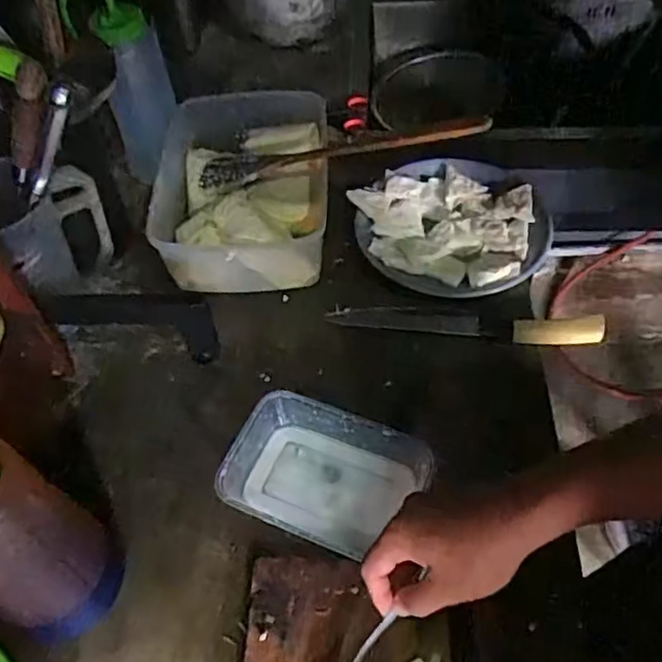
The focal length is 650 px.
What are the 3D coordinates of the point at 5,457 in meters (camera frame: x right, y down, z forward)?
(-0.214, 0.083, 0.430)

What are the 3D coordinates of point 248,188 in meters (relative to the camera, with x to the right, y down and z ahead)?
(-0.096, -0.167, 0.763)

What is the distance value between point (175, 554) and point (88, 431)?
6.17 inches

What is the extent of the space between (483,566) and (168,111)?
64.2 cm

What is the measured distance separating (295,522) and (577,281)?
1.408 meters

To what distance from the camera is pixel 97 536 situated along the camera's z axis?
516mm

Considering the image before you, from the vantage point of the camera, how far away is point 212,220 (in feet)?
2.355

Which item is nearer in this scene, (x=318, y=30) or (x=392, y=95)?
(x=318, y=30)

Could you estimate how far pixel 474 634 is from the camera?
0.503 m

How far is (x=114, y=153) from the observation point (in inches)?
31.06

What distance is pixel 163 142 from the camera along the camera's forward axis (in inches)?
32.19

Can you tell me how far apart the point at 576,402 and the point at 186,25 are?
3.745 ft

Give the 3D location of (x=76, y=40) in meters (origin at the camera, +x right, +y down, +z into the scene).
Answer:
(-0.247, -0.282, 0.635)

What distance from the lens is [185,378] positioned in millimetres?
678

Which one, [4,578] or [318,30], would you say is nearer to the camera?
[4,578]

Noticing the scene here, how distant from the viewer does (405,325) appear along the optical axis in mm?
700

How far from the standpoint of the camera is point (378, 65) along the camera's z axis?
3.758 ft

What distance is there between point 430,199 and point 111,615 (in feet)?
1.829

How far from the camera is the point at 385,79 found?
1156 millimetres

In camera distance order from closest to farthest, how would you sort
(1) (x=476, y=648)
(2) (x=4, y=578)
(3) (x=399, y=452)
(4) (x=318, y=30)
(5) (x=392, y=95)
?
(2) (x=4, y=578) < (1) (x=476, y=648) < (3) (x=399, y=452) < (4) (x=318, y=30) < (5) (x=392, y=95)

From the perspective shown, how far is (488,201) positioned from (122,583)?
1.858 feet

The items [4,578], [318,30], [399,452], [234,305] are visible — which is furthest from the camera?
[318,30]

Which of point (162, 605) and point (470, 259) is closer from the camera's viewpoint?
point (162, 605)
